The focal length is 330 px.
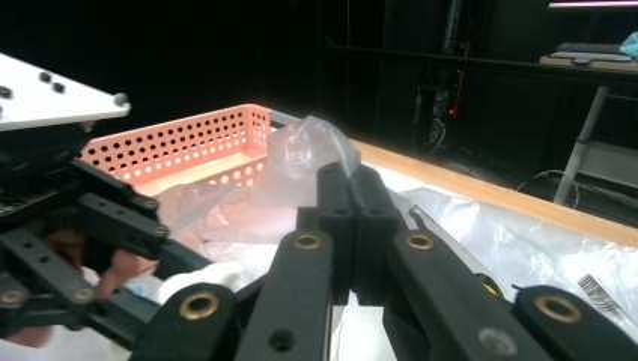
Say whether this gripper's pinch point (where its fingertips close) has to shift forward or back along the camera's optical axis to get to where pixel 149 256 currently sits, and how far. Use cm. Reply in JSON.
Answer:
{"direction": "forward", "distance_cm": 6.8}

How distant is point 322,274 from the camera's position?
2.41 inches

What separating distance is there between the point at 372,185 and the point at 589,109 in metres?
1.705

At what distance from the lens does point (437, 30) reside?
1.856 meters

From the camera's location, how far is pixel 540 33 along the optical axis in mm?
1625

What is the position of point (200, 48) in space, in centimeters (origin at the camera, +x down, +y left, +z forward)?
(-47.2, 42.1, 116.9)

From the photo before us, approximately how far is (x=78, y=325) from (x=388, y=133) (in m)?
1.692

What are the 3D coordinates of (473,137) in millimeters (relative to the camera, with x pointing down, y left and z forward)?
(-250, -907, 1911)

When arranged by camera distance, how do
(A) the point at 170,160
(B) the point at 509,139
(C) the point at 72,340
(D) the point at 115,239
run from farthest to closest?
(B) the point at 509,139 > (A) the point at 170,160 > (C) the point at 72,340 > (D) the point at 115,239

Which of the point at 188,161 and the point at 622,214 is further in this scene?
the point at 622,214

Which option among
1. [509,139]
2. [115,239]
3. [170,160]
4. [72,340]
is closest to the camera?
[115,239]

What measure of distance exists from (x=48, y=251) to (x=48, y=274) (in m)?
0.012

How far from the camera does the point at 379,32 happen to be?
1482 mm

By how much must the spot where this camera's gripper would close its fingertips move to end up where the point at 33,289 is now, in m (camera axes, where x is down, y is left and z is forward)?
(0.037, 0.122, 0.017)

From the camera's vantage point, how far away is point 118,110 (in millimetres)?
151

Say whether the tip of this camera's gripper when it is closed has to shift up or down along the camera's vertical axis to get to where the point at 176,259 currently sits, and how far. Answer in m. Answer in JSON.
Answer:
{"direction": "down", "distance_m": 0.036}

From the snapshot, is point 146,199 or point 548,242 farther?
point 548,242

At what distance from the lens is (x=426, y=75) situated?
1.865m

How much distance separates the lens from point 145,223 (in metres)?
0.177

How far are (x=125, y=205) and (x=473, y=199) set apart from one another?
0.427 m

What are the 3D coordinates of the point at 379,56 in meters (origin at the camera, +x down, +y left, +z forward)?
(-0.482, -0.239, 1.270)

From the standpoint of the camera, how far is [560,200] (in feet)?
4.741

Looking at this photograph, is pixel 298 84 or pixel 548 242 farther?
pixel 298 84

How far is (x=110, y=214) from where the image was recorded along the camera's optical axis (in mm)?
171

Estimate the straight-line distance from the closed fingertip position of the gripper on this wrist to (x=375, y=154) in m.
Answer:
0.497

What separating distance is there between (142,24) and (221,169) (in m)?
0.771

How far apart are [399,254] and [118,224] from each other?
161 millimetres
